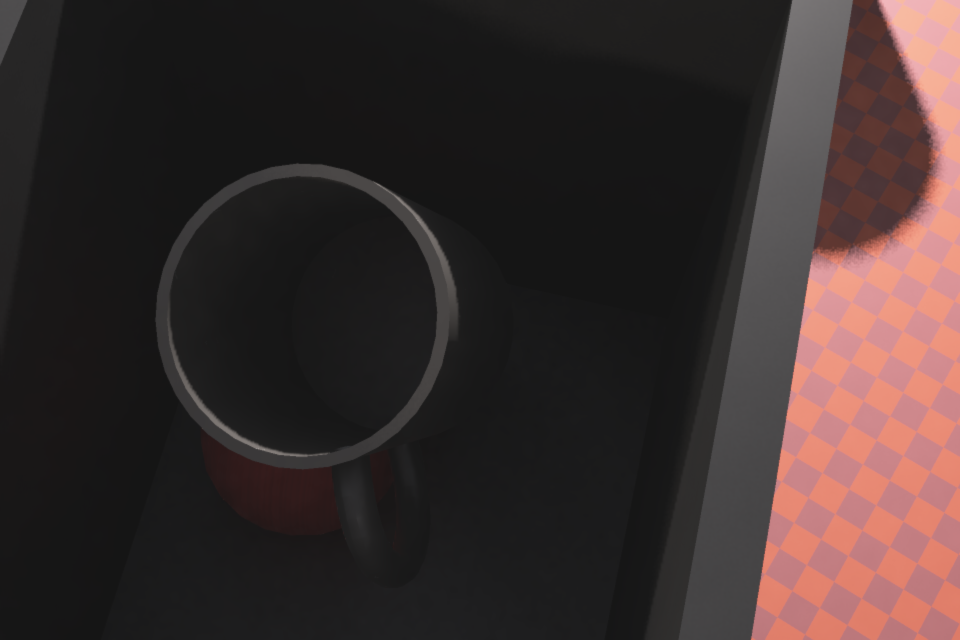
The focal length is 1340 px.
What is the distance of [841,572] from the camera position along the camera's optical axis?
484mm

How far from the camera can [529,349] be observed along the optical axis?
20.10 inches

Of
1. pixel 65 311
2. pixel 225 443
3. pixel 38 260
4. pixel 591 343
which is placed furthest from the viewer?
pixel 591 343

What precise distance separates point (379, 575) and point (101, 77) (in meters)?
0.15

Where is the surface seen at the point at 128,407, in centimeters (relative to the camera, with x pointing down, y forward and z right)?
(2.9, 44.6, -11.7)

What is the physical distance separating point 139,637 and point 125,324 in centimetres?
12.0

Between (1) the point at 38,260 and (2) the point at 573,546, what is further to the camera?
(2) the point at 573,546

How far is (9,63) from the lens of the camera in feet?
1.01

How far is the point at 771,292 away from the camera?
0.28m

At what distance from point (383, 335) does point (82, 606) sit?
138 mm

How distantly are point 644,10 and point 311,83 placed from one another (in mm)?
119

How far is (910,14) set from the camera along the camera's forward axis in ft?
1.86

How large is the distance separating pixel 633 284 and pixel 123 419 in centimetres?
18.7

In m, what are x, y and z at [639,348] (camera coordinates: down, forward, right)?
(0.011, 0.511, 0.061)

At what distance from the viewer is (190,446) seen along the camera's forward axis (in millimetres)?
496

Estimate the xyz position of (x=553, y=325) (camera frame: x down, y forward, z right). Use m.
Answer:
(0.002, 0.514, 0.028)

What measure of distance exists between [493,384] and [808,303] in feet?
0.55

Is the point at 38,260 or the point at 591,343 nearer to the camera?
the point at 38,260

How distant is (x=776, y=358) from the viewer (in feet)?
0.92

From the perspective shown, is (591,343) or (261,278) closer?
(261,278)

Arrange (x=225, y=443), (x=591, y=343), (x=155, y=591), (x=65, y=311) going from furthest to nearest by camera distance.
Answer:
(x=591, y=343), (x=155, y=591), (x=65, y=311), (x=225, y=443)

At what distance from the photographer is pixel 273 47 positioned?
394mm

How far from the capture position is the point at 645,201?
42.9 centimetres
